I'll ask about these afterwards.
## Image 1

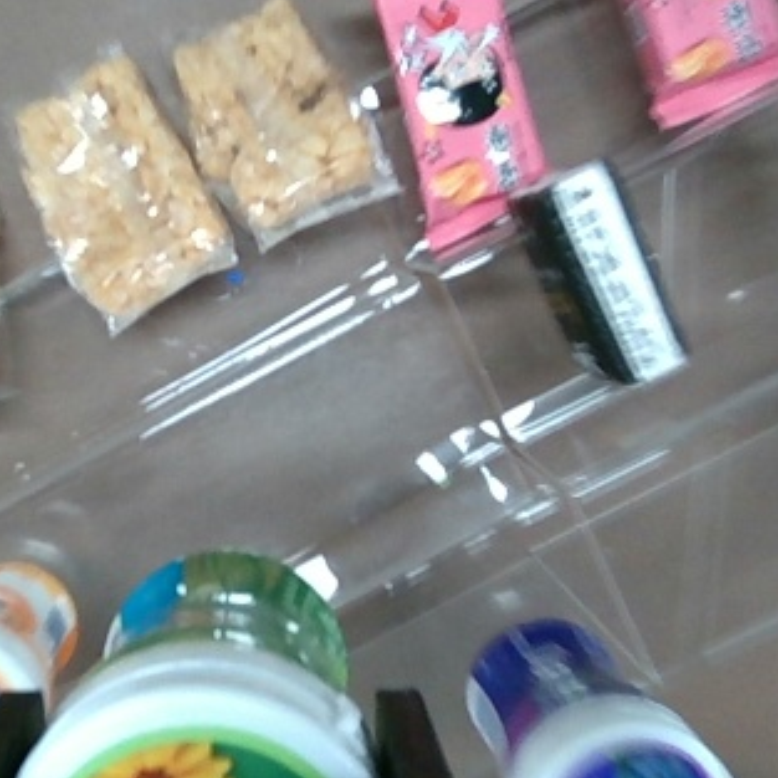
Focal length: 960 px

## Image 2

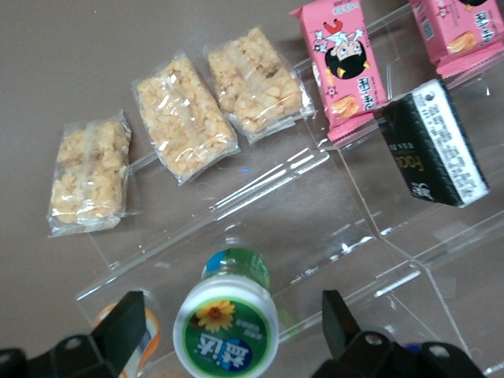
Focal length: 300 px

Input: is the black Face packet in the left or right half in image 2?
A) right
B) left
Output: A
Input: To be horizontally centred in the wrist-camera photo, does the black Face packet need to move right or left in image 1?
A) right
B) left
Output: B
